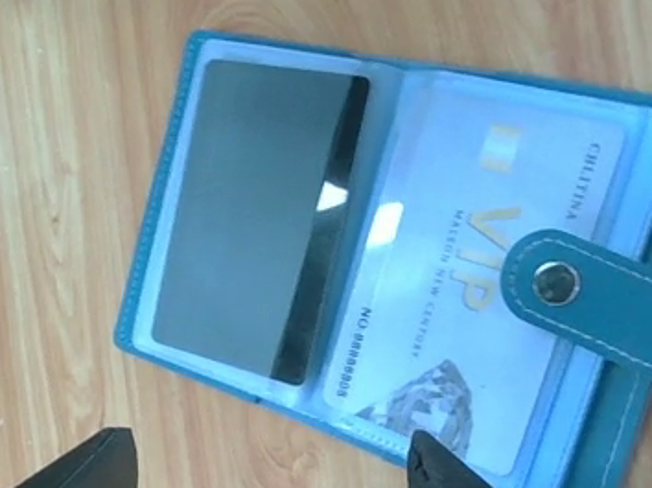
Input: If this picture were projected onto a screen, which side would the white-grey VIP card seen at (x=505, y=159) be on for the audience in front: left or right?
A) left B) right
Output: B)
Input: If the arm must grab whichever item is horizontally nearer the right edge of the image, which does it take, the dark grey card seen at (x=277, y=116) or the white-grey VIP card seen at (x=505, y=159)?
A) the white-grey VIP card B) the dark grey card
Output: A)
